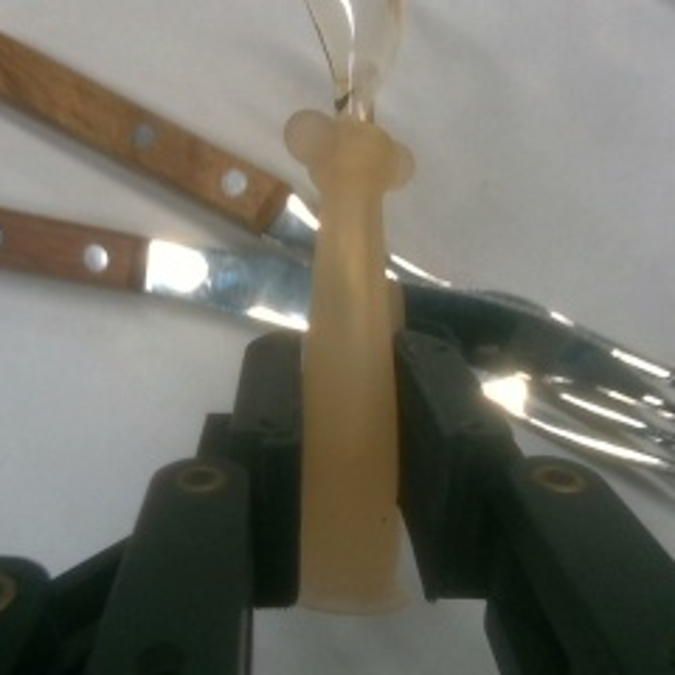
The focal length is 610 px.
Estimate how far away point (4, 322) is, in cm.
14.7
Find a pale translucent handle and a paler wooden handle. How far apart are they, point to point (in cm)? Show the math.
Pale translucent handle: at (352, 156), depth ~ 9.1 cm
Paler wooden handle: at (4, 68), depth ~ 15.3 cm
Offset in the image plane ~ 9.1 cm
Depth offset = 15.3 - 9.1 = 6.2 cm
Straight-line distance = sqrt(offset in the image plane**2 + depth offset**2) = sqrt(9.1**2 + 6.2**2) = 11.0 cm
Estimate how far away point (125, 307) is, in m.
0.144
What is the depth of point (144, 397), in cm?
13.8
